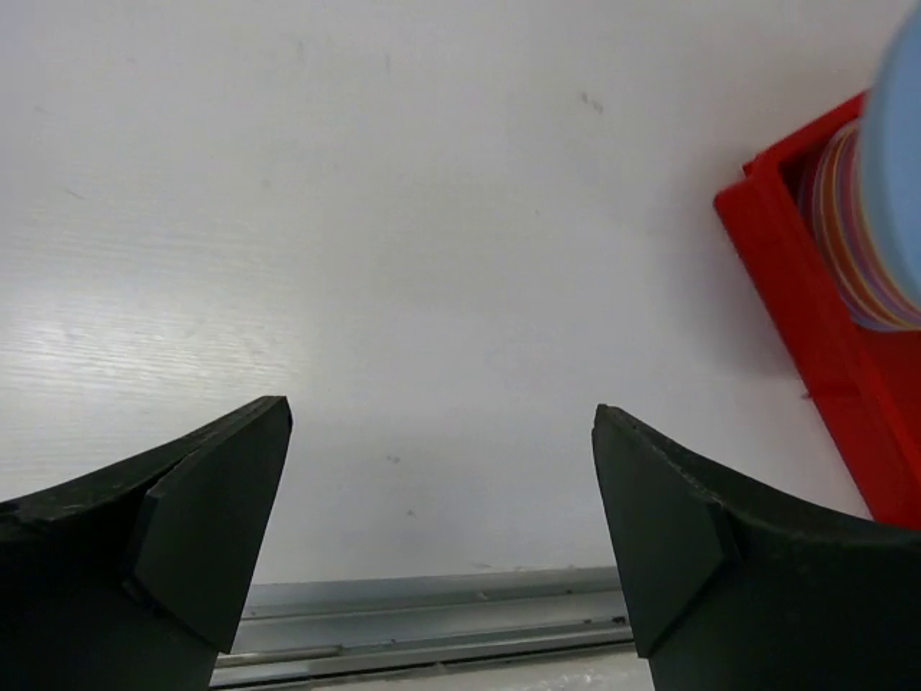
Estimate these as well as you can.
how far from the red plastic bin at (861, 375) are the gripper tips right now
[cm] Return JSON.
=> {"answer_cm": 44.7}
